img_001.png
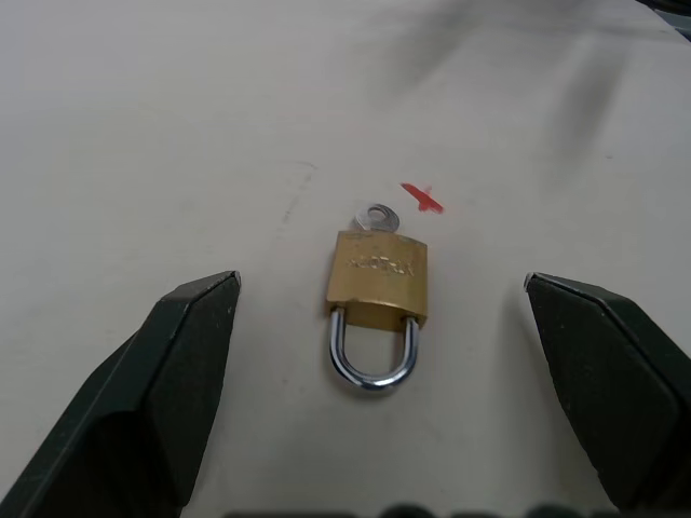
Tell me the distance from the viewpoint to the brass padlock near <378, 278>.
around 97 millimetres

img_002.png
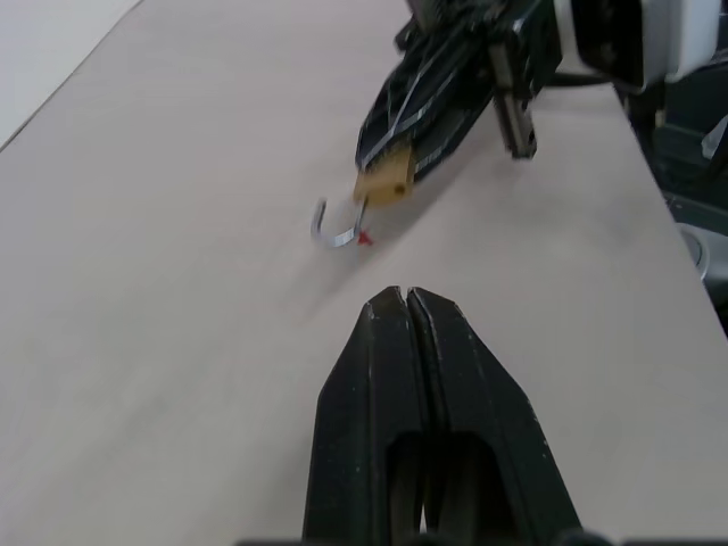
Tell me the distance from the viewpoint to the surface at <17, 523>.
around 137 millimetres

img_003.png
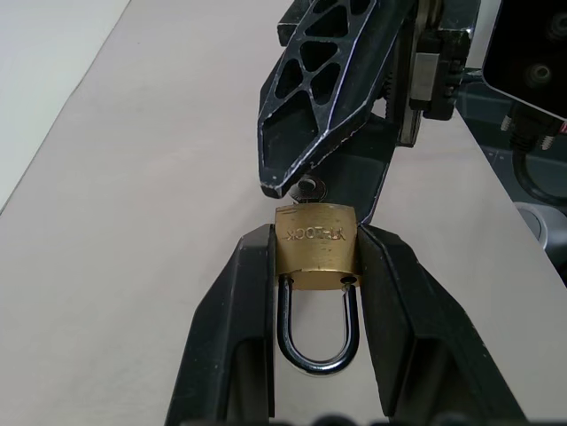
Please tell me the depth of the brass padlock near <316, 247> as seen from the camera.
around 86 millimetres

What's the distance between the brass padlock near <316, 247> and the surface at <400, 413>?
around 39 millimetres

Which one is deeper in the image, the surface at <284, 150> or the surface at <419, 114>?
the surface at <419, 114>

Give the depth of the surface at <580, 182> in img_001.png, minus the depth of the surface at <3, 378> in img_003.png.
-37 millimetres

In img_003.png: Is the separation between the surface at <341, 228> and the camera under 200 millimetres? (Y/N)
Y

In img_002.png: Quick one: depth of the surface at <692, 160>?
around 912 millimetres

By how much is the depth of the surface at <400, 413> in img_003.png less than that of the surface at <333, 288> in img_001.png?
28 millimetres

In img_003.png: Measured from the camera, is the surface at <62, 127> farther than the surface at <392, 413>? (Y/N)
Y

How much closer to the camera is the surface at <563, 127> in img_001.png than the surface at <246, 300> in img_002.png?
33 millimetres

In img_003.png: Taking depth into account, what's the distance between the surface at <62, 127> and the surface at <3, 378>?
around 219 millimetres

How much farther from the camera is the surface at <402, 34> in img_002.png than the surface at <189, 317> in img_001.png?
131 millimetres

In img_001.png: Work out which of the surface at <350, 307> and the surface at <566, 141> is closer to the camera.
the surface at <350, 307>

